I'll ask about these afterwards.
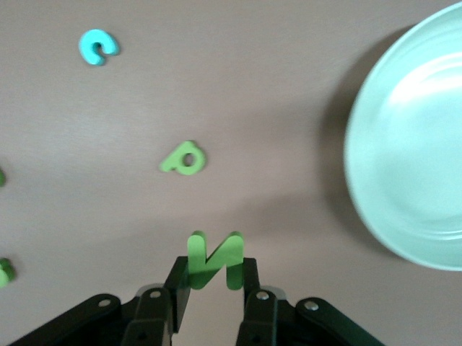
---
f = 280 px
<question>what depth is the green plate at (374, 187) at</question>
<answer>22 centimetres</answer>
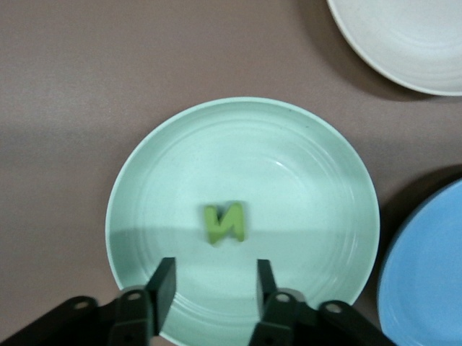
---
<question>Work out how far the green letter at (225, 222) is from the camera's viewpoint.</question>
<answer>21 centimetres</answer>
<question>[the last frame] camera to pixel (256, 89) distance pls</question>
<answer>21 centimetres</answer>
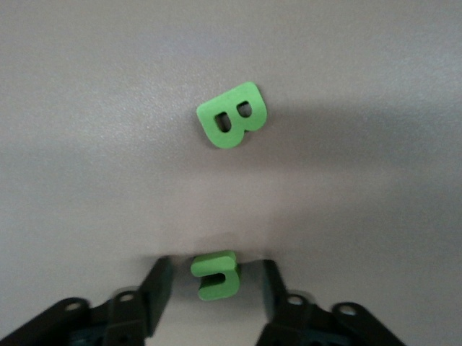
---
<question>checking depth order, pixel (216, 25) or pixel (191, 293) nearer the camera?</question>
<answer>pixel (216, 25)</answer>
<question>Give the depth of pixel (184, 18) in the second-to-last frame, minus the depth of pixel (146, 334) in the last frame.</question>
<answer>8 centimetres</answer>
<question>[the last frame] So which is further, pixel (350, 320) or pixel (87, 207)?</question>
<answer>pixel (87, 207)</answer>
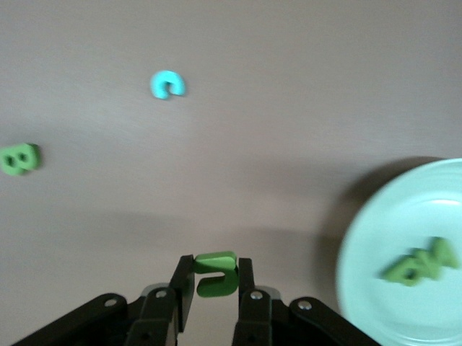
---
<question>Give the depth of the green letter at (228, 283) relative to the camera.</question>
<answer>15 centimetres</answer>
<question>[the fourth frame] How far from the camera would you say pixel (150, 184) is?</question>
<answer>25 centimetres</answer>
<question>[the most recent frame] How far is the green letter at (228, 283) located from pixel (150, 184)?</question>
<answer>13 centimetres</answer>
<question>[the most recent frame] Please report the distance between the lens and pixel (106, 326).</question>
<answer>10 centimetres</answer>
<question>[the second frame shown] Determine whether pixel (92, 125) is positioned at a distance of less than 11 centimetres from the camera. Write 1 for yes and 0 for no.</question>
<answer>0</answer>
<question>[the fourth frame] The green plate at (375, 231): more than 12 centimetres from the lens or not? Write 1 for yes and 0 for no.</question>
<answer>1</answer>
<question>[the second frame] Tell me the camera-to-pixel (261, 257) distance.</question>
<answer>23 centimetres</answer>
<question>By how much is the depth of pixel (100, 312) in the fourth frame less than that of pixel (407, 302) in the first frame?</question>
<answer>15 centimetres</answer>
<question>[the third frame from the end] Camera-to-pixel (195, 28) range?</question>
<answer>21 centimetres</answer>
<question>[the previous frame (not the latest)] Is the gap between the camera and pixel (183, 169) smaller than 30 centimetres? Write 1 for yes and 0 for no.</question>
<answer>1</answer>
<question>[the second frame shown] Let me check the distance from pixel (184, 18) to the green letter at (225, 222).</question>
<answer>15 centimetres</answer>
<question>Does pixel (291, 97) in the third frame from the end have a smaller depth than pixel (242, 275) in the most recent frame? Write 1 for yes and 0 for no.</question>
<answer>0</answer>
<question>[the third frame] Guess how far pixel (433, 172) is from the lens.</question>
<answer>14 centimetres</answer>
